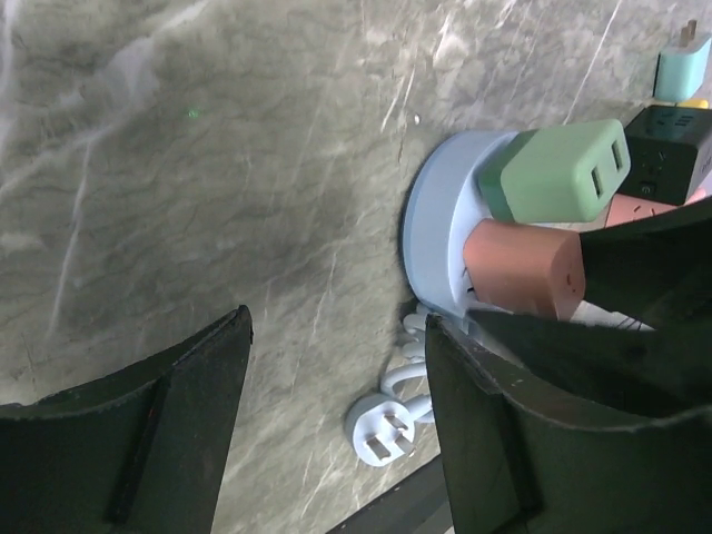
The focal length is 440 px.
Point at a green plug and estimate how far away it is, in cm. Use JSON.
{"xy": [557, 172], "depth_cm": 16.3}
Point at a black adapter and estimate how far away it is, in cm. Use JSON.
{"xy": [669, 138], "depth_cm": 34.2}
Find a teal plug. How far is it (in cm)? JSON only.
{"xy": [683, 58], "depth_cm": 35.3}
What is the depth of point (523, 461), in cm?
6.3
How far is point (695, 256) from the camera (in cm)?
16.2
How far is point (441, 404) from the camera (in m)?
0.120
